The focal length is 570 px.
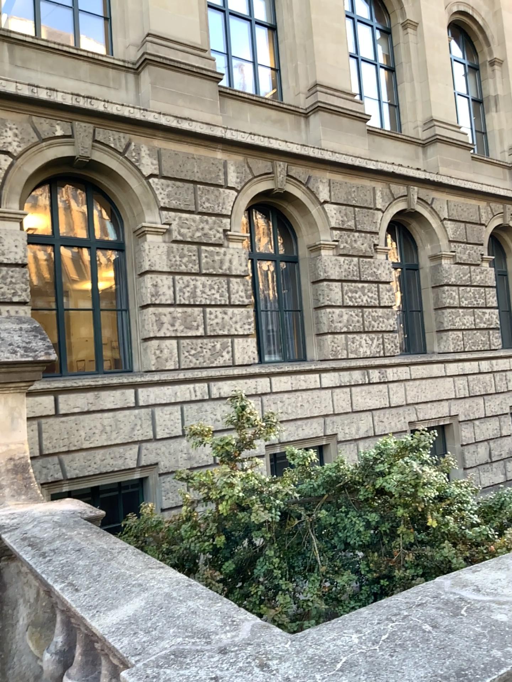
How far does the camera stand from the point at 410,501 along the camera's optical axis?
8.96ft

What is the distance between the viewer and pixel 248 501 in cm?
280

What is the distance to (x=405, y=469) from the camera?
2.74m

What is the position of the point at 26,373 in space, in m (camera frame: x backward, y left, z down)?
(-3.44, 1.38, 0.24)

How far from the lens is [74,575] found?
182cm

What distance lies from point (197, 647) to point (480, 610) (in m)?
0.70

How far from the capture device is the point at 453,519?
2.87 metres

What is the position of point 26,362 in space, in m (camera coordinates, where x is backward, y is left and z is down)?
(-3.44, 1.38, 0.17)

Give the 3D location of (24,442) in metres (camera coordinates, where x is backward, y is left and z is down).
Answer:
(-3.45, 1.40, 0.66)

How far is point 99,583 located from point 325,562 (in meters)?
1.54

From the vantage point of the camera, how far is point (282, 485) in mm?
2949

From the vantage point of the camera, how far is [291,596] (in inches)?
106

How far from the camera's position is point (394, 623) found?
4.40 ft

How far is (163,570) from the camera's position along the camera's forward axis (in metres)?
1.77

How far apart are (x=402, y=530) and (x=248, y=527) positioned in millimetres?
787
